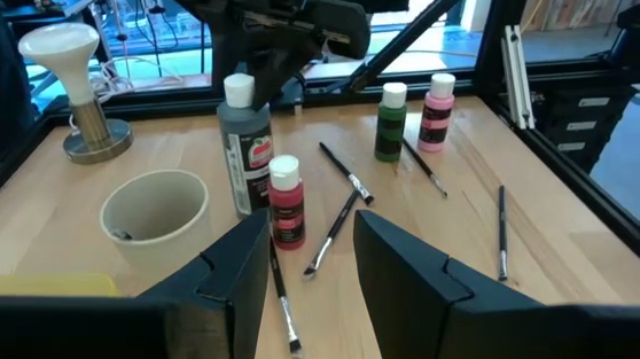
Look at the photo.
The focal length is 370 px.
Input: What does the red-labelled bottle near (287, 185) measure across? Use millimeters. No need to be exact.
Output: 31 mm
Input: Where along the depth axis is the cup near (154, 215), counting from the camera? Use millimeters. No need to be exact.
Output: 329 mm
Input: Say the depth of the red-labelled bottle near (287, 185). Use millimeters. No need to be exact.
Output: 330 mm
Input: dist the red-labelled bottle near (287, 185) to the cup near (154, 215)? Use millimeters. No need to be exact.
Output: 121 mm
